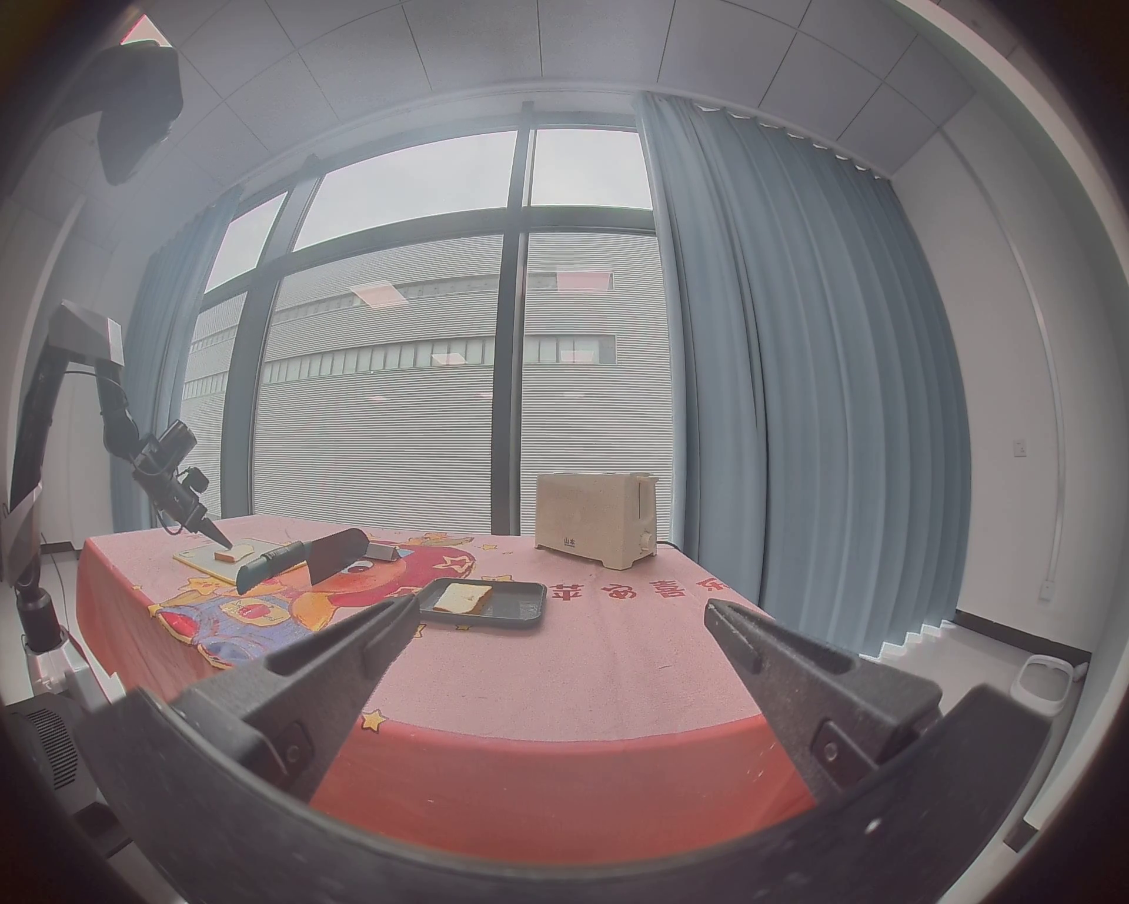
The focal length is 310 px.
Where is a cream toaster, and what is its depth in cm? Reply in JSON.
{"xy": [594, 519], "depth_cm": 53.4}
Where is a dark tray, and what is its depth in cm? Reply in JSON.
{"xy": [518, 604], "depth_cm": 35.8}
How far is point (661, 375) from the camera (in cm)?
108.3
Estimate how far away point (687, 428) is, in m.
0.900
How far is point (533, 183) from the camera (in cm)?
115.6
